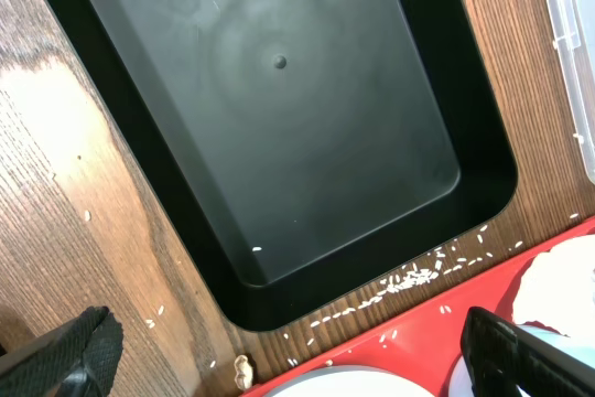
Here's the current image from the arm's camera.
<question>For a robot that picked up the black tray seen at (304, 110), which way would it carry it to reach the red tray seen at (419, 356), left or right in the frame?</question>
<answer>Right.</answer>
<question>Ignoring horizontal offset, is the black tray seen at (304, 110) down or up from the red tray seen at (419, 356) in the frame?</question>
<answer>Up.</answer>
<question>Would the fingertips undershoot the level of the red tray seen at (419, 356) were the gripper moved 20 centimetres forward along its axis? Write 1 for yes and 0 for no.</question>
<answer>0</answer>
